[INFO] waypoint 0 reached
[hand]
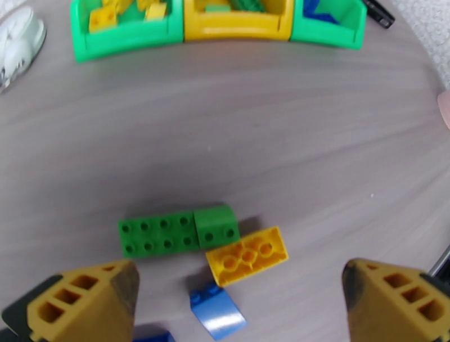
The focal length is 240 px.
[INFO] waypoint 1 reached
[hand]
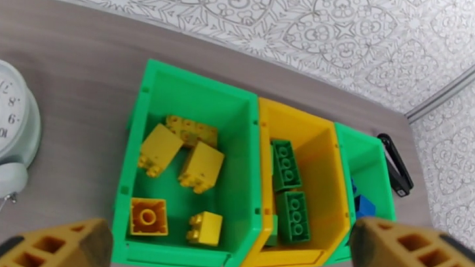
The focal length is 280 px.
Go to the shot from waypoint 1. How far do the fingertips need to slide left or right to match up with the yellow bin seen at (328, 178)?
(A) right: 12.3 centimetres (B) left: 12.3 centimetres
(A)
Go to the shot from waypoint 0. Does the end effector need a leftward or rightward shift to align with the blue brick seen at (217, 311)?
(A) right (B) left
(B)
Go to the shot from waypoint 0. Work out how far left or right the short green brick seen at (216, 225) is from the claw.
left: 1.6 centimetres
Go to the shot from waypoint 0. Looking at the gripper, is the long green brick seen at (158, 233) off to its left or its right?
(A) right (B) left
(B)
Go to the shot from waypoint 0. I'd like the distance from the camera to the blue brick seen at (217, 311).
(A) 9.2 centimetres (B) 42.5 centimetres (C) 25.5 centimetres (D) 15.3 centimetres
(D)
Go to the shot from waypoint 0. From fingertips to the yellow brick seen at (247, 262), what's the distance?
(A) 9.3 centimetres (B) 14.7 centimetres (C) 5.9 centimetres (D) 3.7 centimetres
(A)
